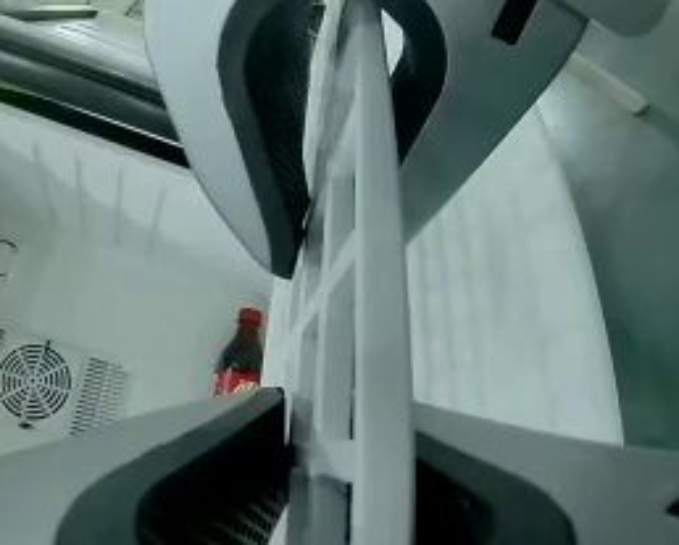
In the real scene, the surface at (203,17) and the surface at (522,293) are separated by 25.0 cm, point to point.
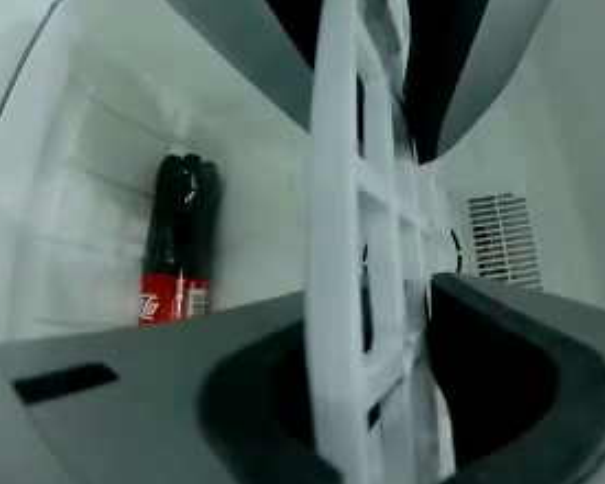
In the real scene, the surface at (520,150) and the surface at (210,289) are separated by 31.8 cm, point to point.
